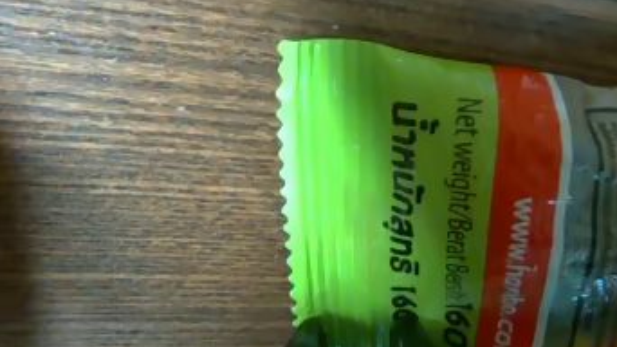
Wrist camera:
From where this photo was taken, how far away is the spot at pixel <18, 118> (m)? Around 0.08 meters
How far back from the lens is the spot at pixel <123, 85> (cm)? Around 8 centimeters
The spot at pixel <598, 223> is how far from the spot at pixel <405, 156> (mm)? Around 30 millimeters
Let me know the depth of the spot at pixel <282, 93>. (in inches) Around 3 inches
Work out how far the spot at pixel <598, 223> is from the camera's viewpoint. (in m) Around 0.08 meters
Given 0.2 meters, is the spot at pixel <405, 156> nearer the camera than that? Yes
